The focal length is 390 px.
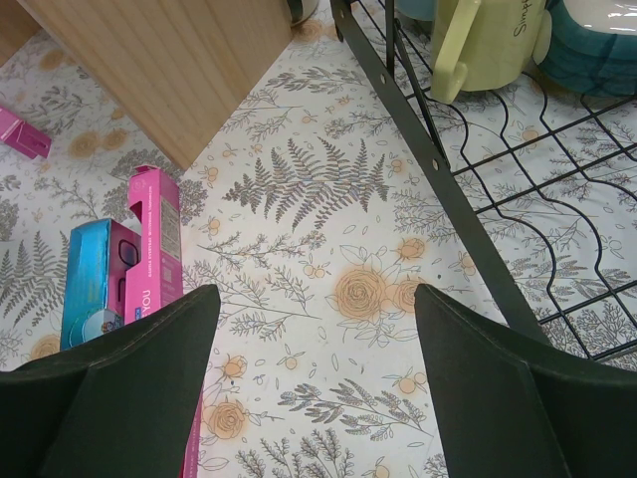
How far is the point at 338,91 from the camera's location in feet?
1.314

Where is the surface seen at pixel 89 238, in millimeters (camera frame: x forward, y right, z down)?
(332, -197, -4)

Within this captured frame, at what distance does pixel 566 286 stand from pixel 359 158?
0.198 meters

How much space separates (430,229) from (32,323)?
379 mm

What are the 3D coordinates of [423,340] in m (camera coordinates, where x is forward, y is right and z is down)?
(0.137, 0.037, 0.034)

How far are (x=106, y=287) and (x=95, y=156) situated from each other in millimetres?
200

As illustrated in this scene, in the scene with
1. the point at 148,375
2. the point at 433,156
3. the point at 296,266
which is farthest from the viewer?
the point at 296,266

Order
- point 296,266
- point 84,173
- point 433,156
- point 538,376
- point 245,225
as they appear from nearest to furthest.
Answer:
point 538,376 → point 433,156 → point 296,266 → point 245,225 → point 84,173

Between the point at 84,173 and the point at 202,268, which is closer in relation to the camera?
the point at 202,268

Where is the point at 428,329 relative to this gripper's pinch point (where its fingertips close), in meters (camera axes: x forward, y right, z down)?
(-0.018, 0.038, 0.010)

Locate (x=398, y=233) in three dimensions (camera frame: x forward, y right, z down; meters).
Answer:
(0.328, 0.067, -0.008)

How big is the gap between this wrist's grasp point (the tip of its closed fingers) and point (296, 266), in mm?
187

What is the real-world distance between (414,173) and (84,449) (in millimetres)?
321

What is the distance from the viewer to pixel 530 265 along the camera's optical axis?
295mm

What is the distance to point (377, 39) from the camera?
1.334 feet

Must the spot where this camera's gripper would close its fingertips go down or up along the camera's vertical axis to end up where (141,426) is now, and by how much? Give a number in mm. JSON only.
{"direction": "down", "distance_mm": 21}

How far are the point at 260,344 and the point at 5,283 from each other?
11.27 inches

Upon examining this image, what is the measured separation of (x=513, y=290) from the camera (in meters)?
0.225

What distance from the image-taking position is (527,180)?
31.9 centimetres

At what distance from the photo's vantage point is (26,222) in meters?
0.421

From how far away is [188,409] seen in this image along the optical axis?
116 mm

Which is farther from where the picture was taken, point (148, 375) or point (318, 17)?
point (318, 17)

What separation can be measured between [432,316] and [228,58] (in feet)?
1.140

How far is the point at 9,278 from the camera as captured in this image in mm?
396

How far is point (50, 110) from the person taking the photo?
48.7cm

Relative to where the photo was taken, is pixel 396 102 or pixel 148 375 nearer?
pixel 148 375

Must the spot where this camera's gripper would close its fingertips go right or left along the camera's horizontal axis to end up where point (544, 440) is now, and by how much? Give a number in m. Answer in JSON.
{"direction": "right", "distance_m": 0.039}
